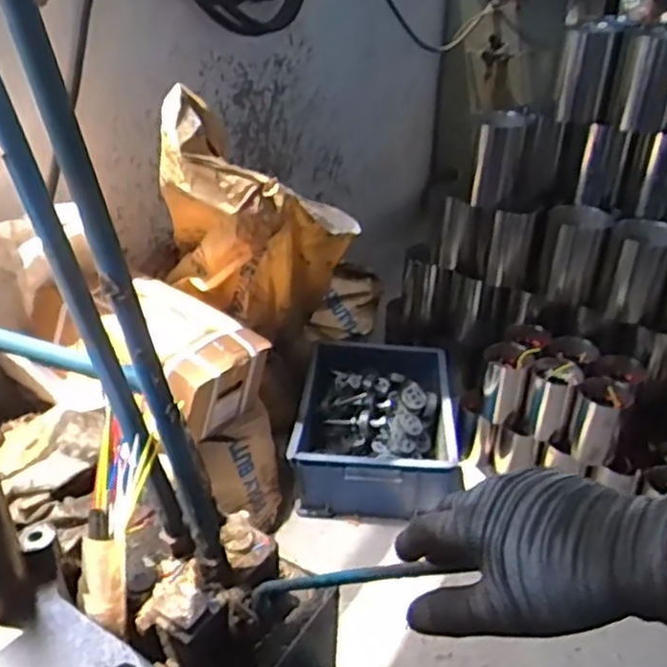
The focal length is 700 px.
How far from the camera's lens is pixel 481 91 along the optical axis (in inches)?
89.24

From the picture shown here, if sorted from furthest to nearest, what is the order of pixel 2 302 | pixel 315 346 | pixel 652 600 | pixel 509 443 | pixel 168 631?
1. pixel 315 346
2. pixel 509 443
3. pixel 2 302
4. pixel 168 631
5. pixel 652 600

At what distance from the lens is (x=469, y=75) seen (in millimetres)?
2258

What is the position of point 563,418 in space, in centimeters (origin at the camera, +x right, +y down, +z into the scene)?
(40.3, 15.0, 125.2)

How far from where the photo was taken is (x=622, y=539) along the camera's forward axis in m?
0.352

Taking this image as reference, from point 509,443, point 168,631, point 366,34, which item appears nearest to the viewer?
point 168,631

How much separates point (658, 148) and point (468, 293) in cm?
43.2

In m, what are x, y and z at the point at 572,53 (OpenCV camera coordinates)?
(0.415, -0.488, 1.243)

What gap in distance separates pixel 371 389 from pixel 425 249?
0.331 meters

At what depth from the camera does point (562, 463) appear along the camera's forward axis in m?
1.251

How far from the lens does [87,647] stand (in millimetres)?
595

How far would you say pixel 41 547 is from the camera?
647 millimetres

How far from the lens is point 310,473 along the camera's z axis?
4.052 ft

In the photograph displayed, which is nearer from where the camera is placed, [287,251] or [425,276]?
[287,251]

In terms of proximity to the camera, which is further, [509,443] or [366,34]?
[366,34]

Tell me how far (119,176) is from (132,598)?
2.883 feet

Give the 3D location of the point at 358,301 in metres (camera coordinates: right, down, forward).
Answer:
(0.055, -0.071, 1.554)

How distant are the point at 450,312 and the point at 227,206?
0.608 metres

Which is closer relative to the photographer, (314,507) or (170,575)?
(170,575)

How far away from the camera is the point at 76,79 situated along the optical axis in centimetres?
119.4

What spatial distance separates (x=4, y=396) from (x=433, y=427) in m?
0.795

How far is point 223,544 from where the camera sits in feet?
2.576

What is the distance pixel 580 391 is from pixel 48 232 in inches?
35.91
